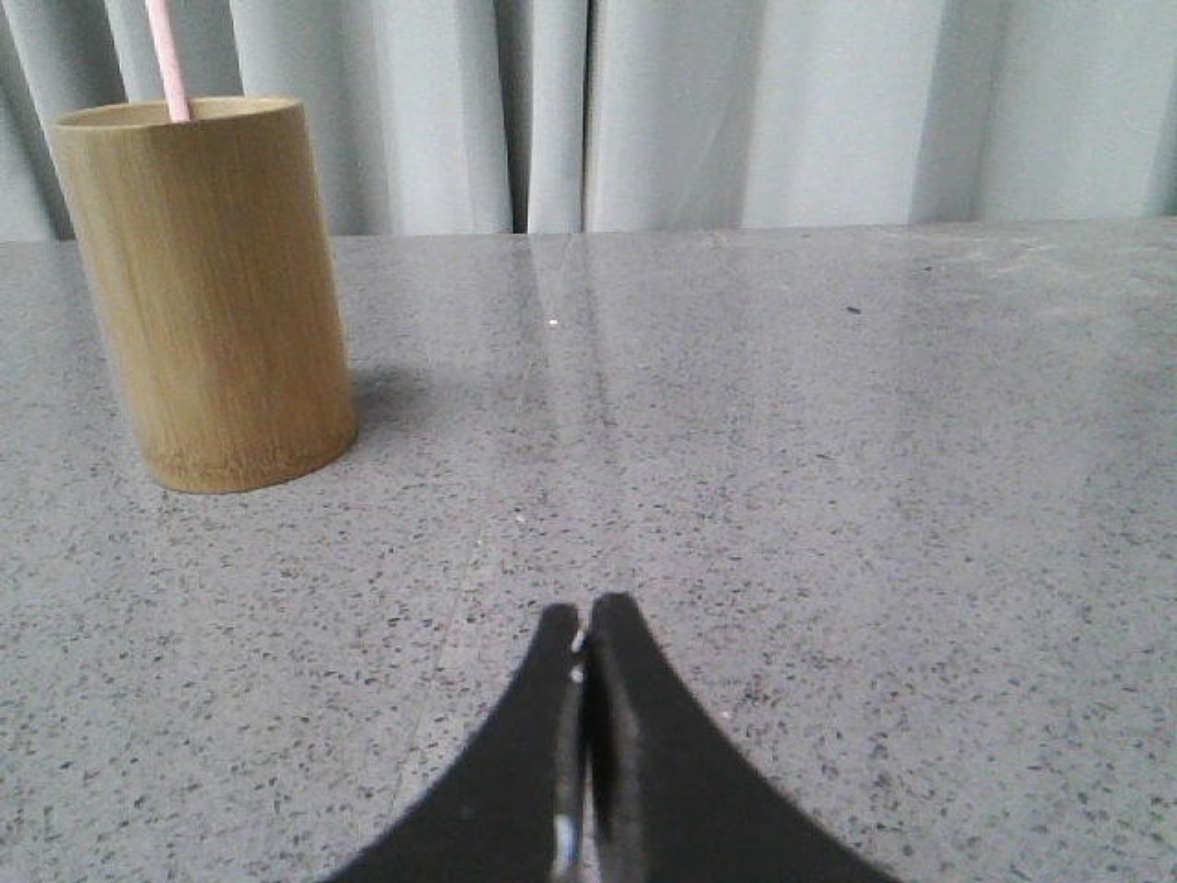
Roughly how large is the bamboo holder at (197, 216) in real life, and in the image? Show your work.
True span: about 12.5 cm
Opposite edges: (177, 123), (244, 488)
Span in the image = sqrt((244 - 177)^2 + (488 - 123)^2) = 371 px
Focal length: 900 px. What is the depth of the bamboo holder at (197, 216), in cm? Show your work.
Distance from the camera = focal length * true span / span in the image = 900 * 12.5 / 371 = 30.3 cm
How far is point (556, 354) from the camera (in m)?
0.447
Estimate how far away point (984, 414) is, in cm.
36.7
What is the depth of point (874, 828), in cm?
19.0
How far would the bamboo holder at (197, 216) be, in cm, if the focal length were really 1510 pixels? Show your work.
Distance from the camera = focal length * true span / span in the image = 1510 * 12.5 / 371 = 50.9 cm
